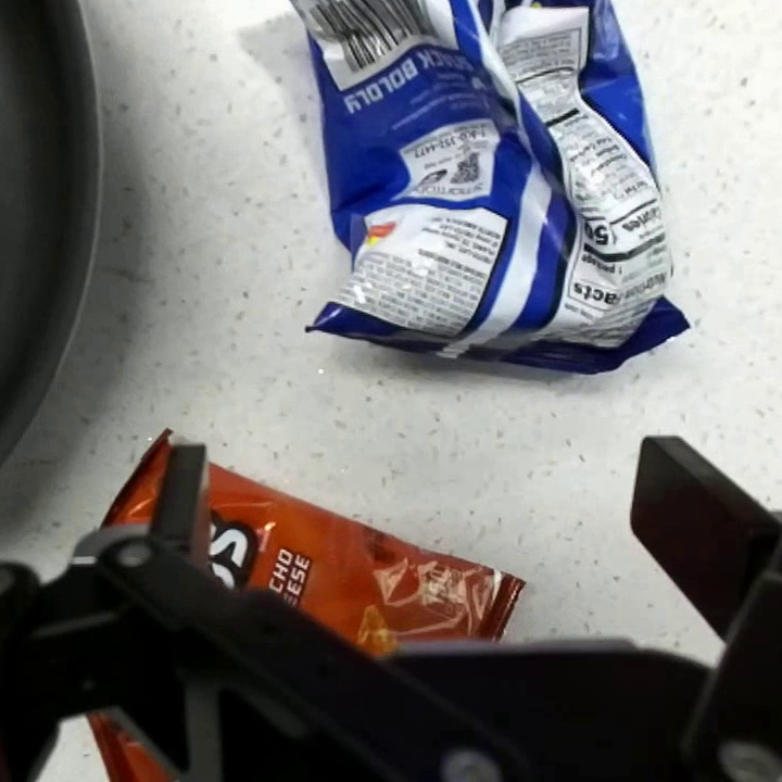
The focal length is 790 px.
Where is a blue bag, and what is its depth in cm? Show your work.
Location: (494, 196)
Endpoints: (328, 193), (657, 174)
Apparent size = sqrt((657 - 328)^2 + (193 - 174)^2) = 330 px
Real size ≈ 10.0 cm
Depth = focal length * real size / apparent size = 790 * 10.0 / 330 = 23.9 cm
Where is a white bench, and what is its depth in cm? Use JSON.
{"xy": [211, 273], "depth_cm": 27.0}
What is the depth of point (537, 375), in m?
0.289
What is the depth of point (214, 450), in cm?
28.1
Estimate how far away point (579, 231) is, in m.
0.225
